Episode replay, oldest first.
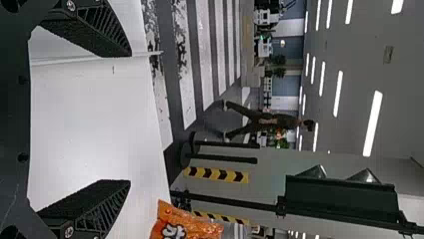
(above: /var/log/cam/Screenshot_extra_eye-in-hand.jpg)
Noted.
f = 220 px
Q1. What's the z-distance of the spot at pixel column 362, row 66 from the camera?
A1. approximately 4.24 metres

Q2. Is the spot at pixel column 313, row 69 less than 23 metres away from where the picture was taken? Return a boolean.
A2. true

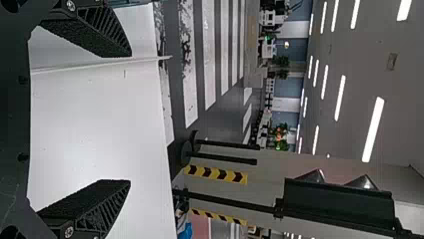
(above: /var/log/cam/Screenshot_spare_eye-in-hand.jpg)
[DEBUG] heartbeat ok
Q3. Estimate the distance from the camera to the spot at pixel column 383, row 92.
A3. approximately 3.45 metres

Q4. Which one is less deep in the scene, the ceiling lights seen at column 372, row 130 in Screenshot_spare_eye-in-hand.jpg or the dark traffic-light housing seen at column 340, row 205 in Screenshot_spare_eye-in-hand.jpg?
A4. the dark traffic-light housing

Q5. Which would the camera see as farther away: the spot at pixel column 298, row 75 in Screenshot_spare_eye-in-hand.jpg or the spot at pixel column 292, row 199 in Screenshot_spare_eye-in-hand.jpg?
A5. the spot at pixel column 298, row 75 in Screenshot_spare_eye-in-hand.jpg

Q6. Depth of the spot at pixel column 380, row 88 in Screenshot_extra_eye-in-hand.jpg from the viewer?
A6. approximately 3.47 metres

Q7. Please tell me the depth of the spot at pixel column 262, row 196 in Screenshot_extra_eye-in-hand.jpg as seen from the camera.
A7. approximately 2.49 metres

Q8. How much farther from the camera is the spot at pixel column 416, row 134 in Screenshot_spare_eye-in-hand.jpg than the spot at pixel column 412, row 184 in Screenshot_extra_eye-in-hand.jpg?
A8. 0.42 metres

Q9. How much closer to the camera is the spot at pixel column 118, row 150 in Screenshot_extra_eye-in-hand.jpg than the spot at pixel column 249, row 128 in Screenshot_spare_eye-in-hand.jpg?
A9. 8.18 metres

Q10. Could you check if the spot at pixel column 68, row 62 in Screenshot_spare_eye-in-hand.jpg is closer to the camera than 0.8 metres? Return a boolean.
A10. true

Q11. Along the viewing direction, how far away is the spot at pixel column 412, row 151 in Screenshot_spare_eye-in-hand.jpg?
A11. approximately 2.62 metres

